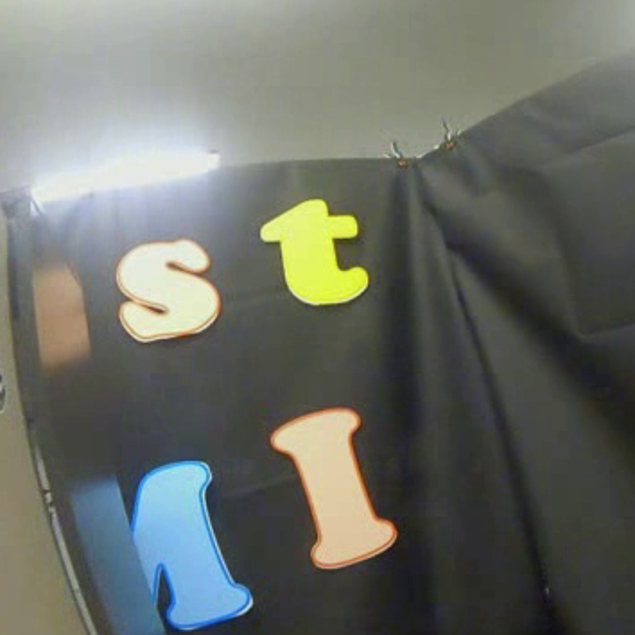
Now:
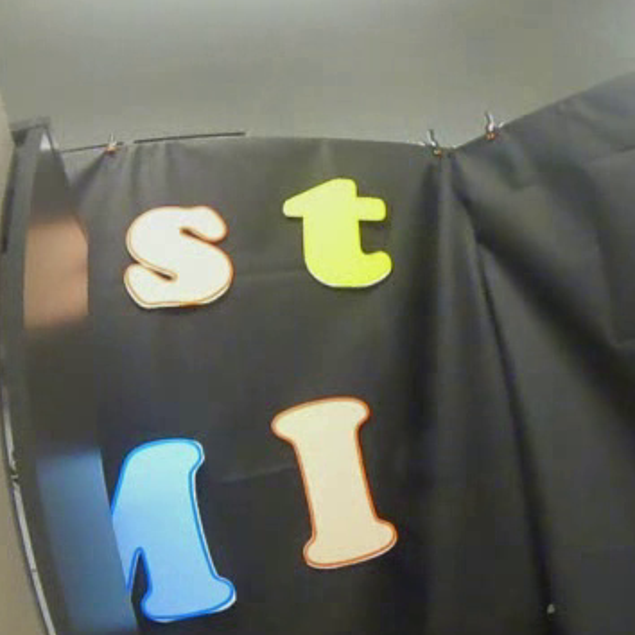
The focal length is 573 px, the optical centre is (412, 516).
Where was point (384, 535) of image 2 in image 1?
[384, 533]
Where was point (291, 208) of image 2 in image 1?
[268, 233]
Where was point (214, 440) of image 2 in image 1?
[218, 459]
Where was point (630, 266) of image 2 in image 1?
[590, 262]
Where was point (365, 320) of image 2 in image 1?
[347, 333]
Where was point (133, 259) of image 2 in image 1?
[125, 297]
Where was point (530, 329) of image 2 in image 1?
[503, 329]
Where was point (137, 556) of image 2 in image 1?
[159, 571]
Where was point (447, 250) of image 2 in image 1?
[420, 258]
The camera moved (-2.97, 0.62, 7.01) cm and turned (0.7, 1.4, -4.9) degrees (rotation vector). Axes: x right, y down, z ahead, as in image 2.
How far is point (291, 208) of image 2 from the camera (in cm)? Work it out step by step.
Match in image 1: (268, 233)
Lens distortion: too large to triangulate
Estimated depth ≈ 91.3 cm
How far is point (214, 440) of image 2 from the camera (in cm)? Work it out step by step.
Match in image 1: (218, 459)
Lens distortion: too large to triangulate
Estimated depth ≈ 84.3 cm
